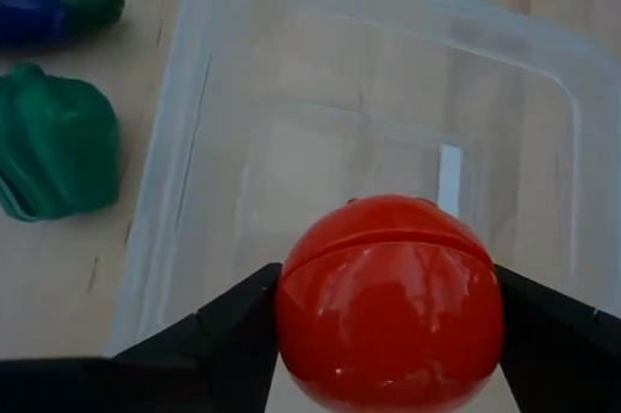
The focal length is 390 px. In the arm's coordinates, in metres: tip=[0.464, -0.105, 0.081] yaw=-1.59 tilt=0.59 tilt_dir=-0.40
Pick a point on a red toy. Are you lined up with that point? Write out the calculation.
Red toy: at (389, 302)
Spot straight below the gripper: (383, 285)
Error right in the picture ≈ -0.008 m
Error up in the picture ≈ -0.004 m
Picture right, in the arm's axes = (cos(yaw), sin(yaw)) = (cos(-1.59), sin(-1.59)) = (-0.019, -1.000)
Picture up, in the arm's axes = (-sin(yaw), cos(yaw)) = (1.000, -0.019)
Move = error right * picture right + error up * picture up = -0.008 * (-0.019, -1.000) + (-0.004) * (1.000, -0.019) = (-0.004, 0.008) m
Target = tip + move = (0.464, -0.105) + (-0.004, 0.008) = (0.460, -0.097) m
Length of the move = sqrt((-0.004)^2 + 0.008^2) = 0.009 m
Lined up (within 0.02 m)? 0.009 < 0.02, so yes
